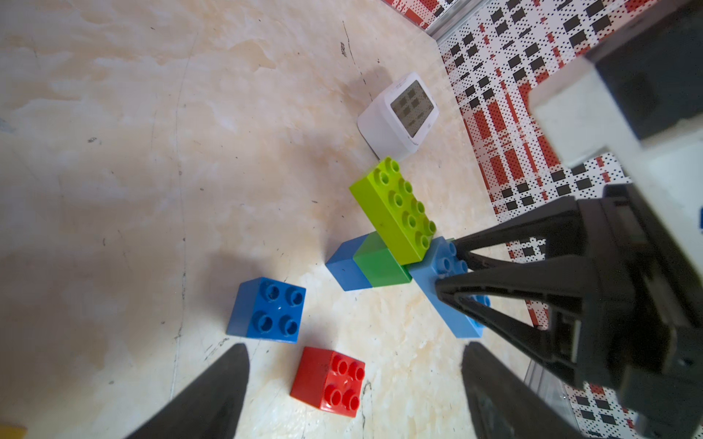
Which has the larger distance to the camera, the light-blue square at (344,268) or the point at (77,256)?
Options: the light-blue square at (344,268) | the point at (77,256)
the light-blue square at (344,268)
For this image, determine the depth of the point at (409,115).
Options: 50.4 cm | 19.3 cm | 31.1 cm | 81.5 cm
31.1 cm
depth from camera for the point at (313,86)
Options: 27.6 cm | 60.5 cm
27.6 cm
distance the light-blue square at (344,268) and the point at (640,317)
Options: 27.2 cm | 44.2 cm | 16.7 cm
16.7 cm
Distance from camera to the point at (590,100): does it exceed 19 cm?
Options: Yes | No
No
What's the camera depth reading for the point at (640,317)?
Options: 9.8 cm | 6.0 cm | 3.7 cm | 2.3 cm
9.8 cm
